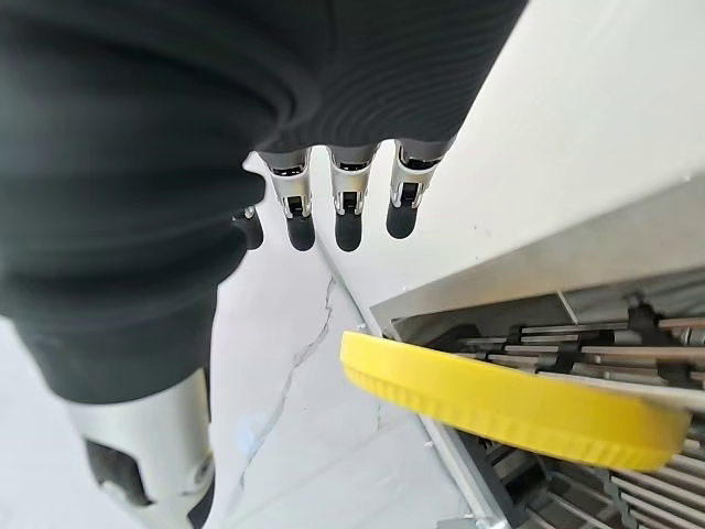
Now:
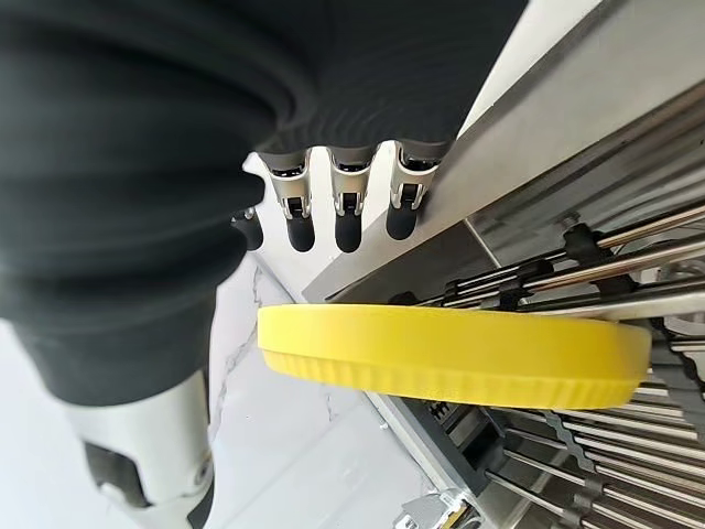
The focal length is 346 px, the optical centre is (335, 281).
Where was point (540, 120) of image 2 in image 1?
[599, 225]
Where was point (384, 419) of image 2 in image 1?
[431, 437]
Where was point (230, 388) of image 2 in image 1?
[295, 381]
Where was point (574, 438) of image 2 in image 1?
[620, 494]
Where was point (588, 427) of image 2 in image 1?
[636, 486]
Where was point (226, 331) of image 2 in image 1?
[297, 330]
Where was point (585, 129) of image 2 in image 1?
[635, 240]
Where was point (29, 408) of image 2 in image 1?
hidden
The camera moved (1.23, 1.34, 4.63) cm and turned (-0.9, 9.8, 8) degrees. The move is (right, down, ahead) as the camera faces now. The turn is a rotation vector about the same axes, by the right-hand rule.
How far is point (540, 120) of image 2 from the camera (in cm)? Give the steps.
Match in image 1: (599, 225)
Lens distortion: small
Corrected for the turn = (599, 225) rotated by (0.9, -9.8, -8) degrees = (507, 197)
Disparity in y = 197 - 120 = 77 px
Pixels from centre = 197 - 281 = -84 px
Depth = (focal length * move down - pixels from centre * move ahead) / disparity = (346 * 1.34 - (-84) * 4.63) / 77 = (463.64 - (-388.92)) / 77 = 852.56 / 77 = 11.1 cm
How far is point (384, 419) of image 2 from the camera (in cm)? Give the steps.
Match in image 1: (431, 437)
Lens distortion: small
Corrected for the turn = (431, 437) rotated by (0.9, -9.8, -8) degrees = (389, 415)
Disparity in x = 389 - 384 = 5 px, too small to triangulate
Estimated depth ~ 53.8 cm
